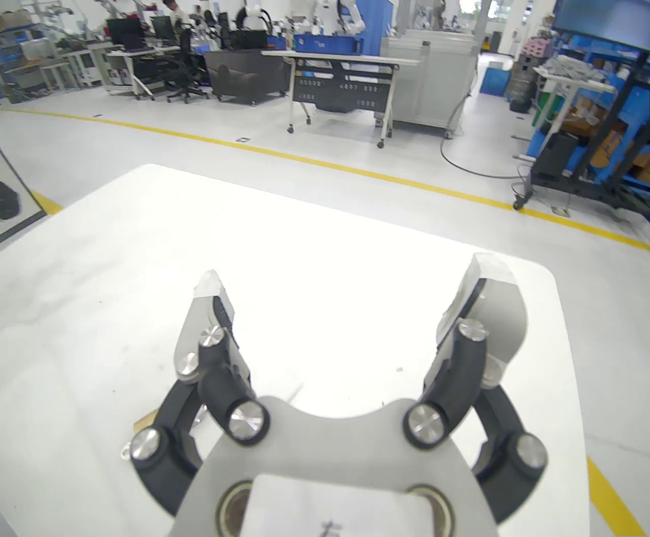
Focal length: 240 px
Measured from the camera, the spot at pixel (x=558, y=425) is 9.9 inches away.
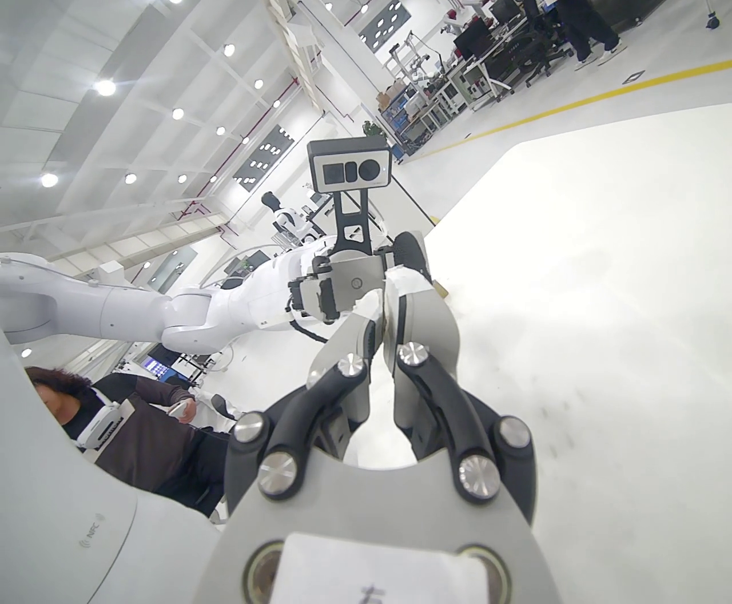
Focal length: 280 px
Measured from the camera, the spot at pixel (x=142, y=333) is 16.0 inches away.
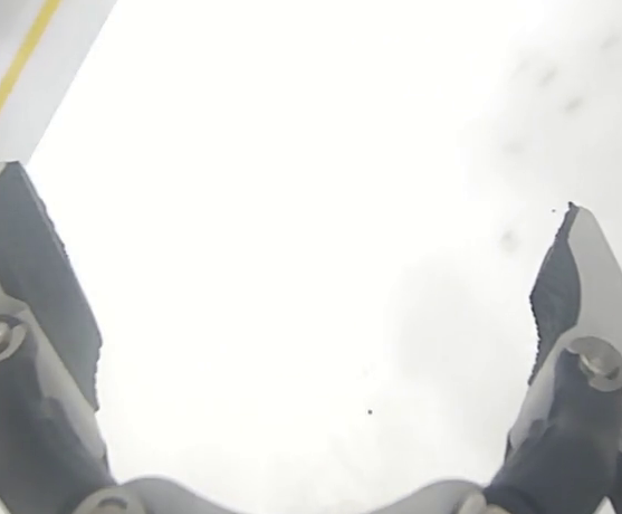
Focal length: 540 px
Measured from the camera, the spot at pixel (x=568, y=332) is 3.7 inches away.
